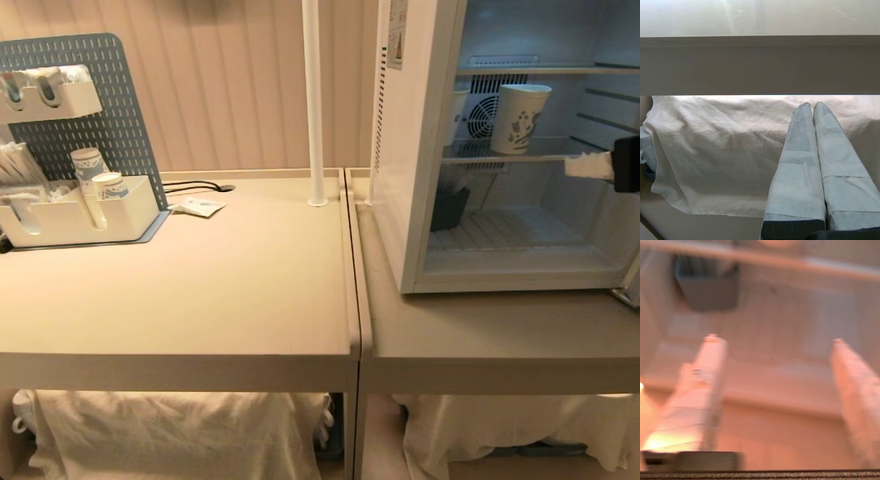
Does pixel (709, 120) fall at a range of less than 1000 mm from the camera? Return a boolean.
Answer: True
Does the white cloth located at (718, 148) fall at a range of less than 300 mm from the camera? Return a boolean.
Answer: False
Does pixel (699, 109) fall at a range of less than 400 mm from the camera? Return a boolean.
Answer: False
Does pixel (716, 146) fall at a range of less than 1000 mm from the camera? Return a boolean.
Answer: True
